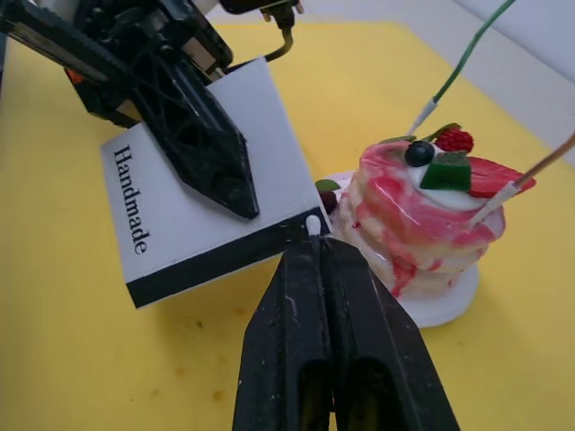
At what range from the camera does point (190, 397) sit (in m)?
0.17

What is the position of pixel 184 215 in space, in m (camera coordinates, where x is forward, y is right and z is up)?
(0.135, -0.040, -0.001)

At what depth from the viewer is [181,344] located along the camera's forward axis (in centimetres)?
18.5

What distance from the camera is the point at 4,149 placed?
0.24m

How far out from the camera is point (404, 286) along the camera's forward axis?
0.695ft

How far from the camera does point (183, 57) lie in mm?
135

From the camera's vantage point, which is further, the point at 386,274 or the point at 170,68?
the point at 386,274

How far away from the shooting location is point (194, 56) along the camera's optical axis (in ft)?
0.49

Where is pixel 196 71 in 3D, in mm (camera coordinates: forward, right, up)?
(143, -37, 59)

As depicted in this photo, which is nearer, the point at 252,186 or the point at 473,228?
the point at 252,186

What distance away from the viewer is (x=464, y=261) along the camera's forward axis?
0.19 metres

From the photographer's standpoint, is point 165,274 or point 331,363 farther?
point 165,274

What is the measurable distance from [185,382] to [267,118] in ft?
0.44

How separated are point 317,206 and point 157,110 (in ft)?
0.23

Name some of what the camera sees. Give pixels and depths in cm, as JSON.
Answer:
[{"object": "match", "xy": [314, 224], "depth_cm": 11.8}]

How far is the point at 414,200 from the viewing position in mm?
186

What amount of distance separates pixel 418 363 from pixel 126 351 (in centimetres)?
16.2

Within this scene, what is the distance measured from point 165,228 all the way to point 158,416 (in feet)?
0.31
